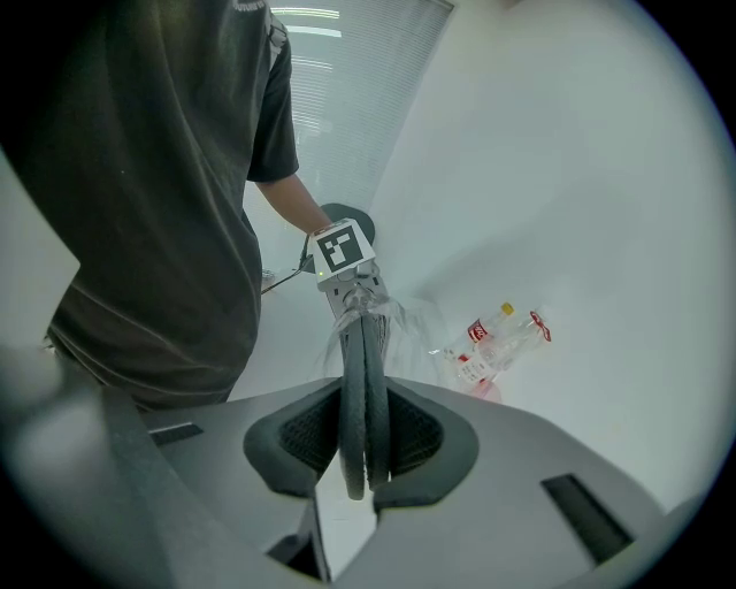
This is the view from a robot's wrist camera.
**What distance separates the point at [476, 357] from the camera? Measure in centimetres. Roughly is fine. Return JSON.**
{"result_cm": 34}

**What distance separates the point at [434, 329] from the camera? Measure in centimetres. Roughly is fine. Return JSON.**
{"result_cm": 56}

**What distance separates the point at [352, 282] from the camera? Measure in centimetres. Roughly is fine. Return JSON.**
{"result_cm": 27}

**What distance separates the point at [403, 400] from the camera? Measure in centimetres. Roughly is fine. Return JSON.**
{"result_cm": 8}

**What distance separates the point at [321, 196] from the camera? Measure in centimetres. Roughly is fine. Return JSON.**
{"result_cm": 106}

**What distance separates the point at [490, 242] from the camera? Measure in centimetres. Roughly is fine. Return JSON.**
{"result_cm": 43}

